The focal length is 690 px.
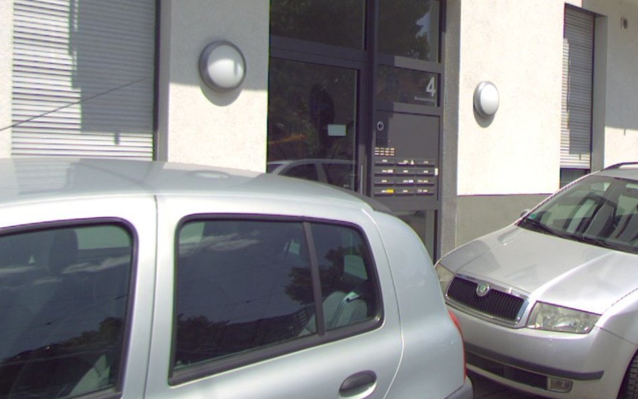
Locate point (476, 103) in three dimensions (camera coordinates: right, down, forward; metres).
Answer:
(1.77, -1.02, 7.46)

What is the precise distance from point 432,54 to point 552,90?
1.79m

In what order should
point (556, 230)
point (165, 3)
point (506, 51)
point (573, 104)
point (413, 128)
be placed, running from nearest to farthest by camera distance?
point (556, 230), point (165, 3), point (413, 128), point (506, 51), point (573, 104)

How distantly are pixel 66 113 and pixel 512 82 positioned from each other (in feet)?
16.3

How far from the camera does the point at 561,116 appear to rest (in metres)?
8.79

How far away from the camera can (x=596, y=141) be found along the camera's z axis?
30.3 ft

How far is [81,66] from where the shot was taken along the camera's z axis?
5.18 meters

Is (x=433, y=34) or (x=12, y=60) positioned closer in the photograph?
(x=12, y=60)

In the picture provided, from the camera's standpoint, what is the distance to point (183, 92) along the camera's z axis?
5.46 metres

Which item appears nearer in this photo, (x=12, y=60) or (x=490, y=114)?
(x=12, y=60)

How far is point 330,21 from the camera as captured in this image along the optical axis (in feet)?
33.5

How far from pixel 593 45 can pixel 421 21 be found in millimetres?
2563

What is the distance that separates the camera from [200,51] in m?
5.50

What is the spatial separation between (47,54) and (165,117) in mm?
915

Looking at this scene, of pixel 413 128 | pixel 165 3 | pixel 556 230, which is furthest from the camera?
pixel 413 128

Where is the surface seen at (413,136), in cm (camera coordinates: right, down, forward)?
(102, -65, 719)

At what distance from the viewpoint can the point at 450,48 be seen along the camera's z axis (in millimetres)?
7426

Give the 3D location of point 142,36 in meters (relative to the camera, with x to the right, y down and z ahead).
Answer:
(-1.35, -1.22, 5.42)

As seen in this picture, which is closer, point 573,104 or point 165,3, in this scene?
point 165,3

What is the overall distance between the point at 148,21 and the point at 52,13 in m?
0.72

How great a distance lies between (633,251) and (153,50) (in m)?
3.80

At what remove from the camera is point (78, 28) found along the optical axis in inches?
202

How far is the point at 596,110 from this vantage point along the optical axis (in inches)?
364
